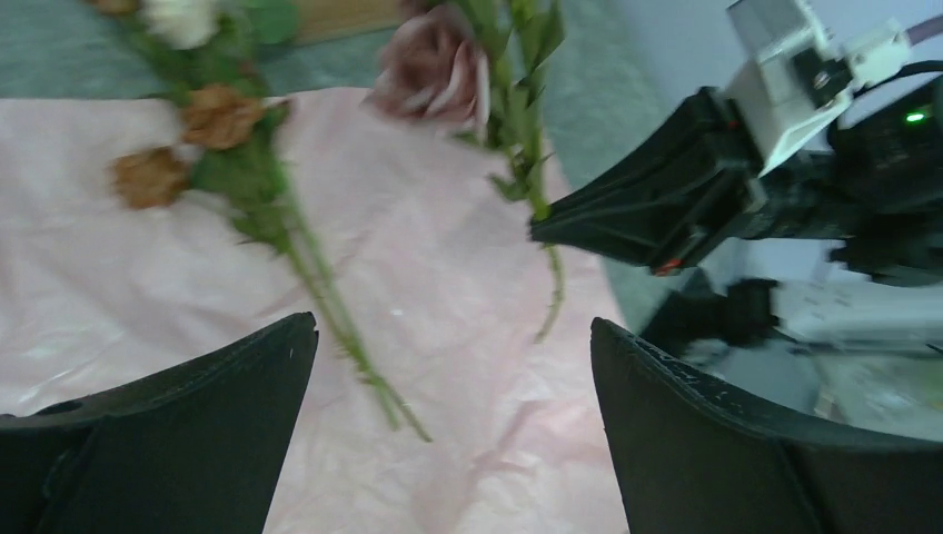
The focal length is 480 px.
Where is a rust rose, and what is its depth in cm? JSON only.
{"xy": [224, 114], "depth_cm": 32.6}
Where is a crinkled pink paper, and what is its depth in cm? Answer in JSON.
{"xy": [136, 288], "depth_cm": 33.9}
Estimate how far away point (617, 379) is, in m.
0.120
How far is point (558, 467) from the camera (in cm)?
50.0
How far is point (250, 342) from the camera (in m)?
0.114
